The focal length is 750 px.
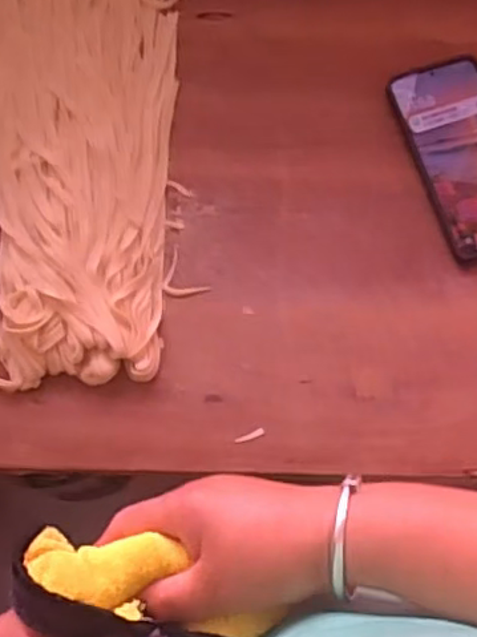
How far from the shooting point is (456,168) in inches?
23.56

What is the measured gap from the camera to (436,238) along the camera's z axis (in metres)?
0.589

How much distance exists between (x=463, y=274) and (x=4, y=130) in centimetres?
37.9

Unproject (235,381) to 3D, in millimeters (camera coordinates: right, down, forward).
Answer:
(-2, 47, 562)

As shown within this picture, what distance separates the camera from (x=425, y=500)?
31.2 cm

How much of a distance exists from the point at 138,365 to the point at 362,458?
0.579ft

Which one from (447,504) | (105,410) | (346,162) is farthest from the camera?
(346,162)

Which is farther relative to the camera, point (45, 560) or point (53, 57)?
point (53, 57)

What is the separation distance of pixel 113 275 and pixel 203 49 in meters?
0.216

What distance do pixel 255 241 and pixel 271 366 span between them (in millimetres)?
102

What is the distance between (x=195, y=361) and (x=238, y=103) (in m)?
0.221

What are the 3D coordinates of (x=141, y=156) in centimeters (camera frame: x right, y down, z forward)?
(-7.6, -12.6, 61.1)

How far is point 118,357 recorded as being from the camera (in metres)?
0.549

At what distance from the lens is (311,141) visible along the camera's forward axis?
0.625 metres

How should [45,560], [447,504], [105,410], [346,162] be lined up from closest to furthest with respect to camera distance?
1. [447,504]
2. [45,560]
3. [105,410]
4. [346,162]

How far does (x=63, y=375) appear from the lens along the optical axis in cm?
56.9

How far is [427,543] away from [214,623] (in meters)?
0.109

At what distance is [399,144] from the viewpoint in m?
0.614

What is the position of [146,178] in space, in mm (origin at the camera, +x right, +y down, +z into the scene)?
(-71, -108, 607)

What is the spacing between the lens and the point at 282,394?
55.8 centimetres

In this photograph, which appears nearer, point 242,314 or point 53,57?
point 242,314

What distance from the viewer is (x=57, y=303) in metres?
0.555

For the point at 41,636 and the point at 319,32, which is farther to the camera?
the point at 319,32
